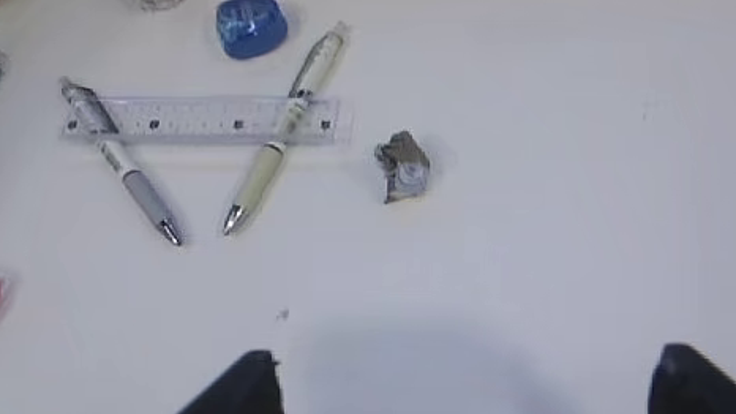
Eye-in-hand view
If we only count the gripper's forward direction, how far is the paper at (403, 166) from the fingertips? No need to be exact. Don't use digits.

Two hundred sixty-five millimetres

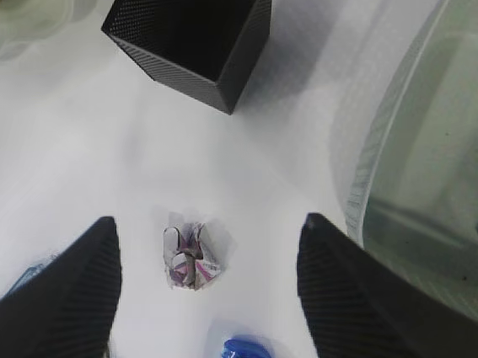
If we only count the gripper's forward direction, how far is the basket at (420, 205) from the fingertips? No need to be exact. Don't use digits.

One hundred forty-five millimetres

